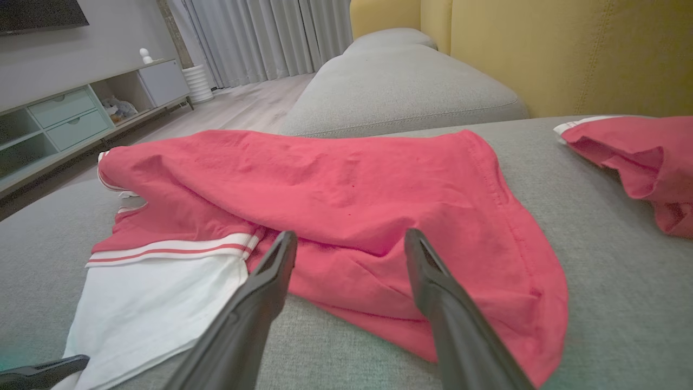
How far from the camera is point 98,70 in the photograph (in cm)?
210.3

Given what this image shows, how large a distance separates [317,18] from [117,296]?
3705 millimetres

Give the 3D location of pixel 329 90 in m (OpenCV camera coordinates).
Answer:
(-0.047, -0.334, 0.702)

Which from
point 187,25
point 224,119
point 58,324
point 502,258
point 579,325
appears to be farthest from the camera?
point 187,25

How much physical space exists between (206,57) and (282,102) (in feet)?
6.636

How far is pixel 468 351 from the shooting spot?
0.061 meters

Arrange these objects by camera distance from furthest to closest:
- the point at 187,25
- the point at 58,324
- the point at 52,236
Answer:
1. the point at 187,25
2. the point at 52,236
3. the point at 58,324

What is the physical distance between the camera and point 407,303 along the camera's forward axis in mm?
137

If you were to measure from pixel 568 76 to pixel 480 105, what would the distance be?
0.145 m

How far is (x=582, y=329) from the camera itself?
127 mm

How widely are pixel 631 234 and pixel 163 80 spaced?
3.148 m

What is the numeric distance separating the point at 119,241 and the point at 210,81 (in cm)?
418.0

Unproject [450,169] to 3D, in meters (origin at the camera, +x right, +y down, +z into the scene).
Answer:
(0.090, -0.041, 0.232)

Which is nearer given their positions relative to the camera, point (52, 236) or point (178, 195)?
point (178, 195)

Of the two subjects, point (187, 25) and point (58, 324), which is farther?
point (187, 25)

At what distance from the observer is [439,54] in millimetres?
921

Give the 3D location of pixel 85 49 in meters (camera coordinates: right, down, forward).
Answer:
(-2.085, -1.329, 1.992)

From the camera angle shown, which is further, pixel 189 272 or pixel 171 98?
pixel 171 98

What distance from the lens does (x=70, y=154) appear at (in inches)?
64.18

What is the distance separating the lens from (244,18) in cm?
312.5

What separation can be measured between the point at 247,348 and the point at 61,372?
0.183 meters

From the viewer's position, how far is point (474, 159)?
9.38 inches

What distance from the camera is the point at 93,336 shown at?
0.171 meters
